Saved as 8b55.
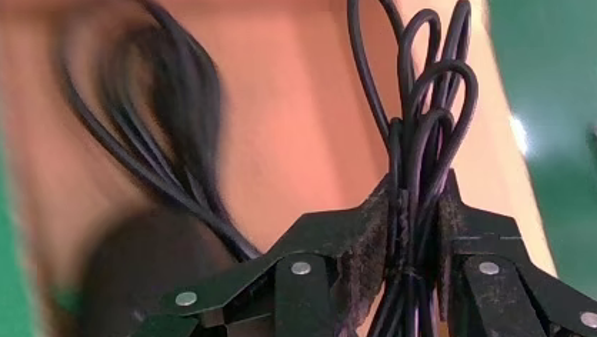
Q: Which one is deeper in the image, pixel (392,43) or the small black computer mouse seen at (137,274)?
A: Pixel (392,43)
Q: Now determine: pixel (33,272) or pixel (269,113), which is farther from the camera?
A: Pixel (269,113)
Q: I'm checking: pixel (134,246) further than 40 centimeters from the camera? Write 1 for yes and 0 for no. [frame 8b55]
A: 0
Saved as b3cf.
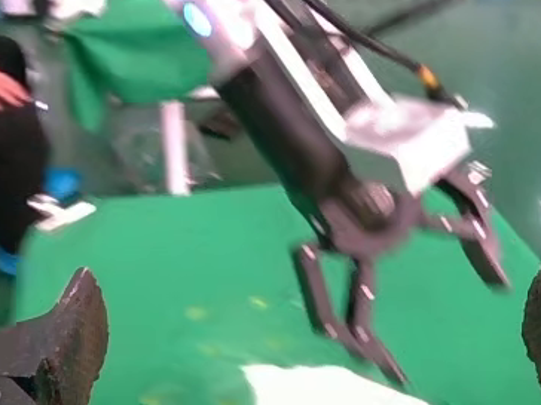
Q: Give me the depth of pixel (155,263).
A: 75 centimeters
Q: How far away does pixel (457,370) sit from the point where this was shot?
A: 62 centimeters
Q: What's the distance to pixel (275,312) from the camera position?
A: 69 centimeters
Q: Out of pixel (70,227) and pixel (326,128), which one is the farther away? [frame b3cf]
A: Pixel (70,227)
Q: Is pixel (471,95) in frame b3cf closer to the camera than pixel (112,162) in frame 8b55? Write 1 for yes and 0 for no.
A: 0
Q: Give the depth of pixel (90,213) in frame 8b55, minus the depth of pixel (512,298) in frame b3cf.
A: -43 centimeters
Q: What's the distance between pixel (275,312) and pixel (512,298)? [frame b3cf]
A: 26 centimeters
